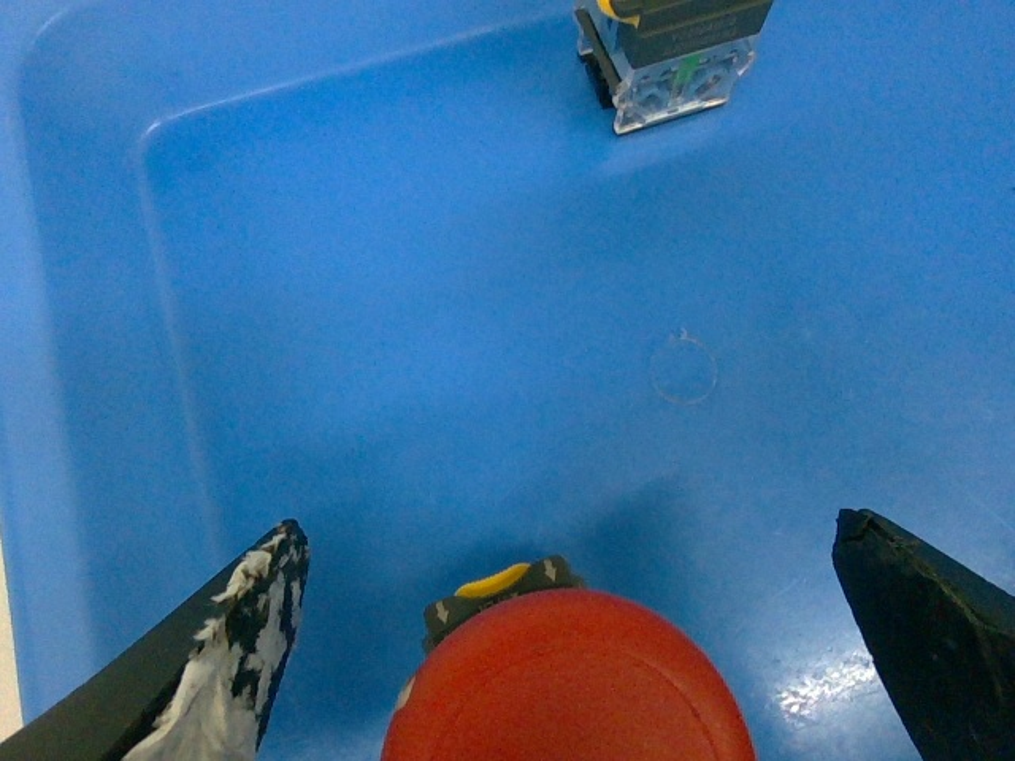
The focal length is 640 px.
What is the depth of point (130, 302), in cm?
14.1
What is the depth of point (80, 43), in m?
0.14
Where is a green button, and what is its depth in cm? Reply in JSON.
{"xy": [676, 56], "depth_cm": 14.0}
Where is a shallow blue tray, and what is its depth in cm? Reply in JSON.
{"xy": [395, 316], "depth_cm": 14.7}
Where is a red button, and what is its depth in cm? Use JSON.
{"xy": [571, 680], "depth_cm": 6.8}
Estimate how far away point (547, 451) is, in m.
0.14
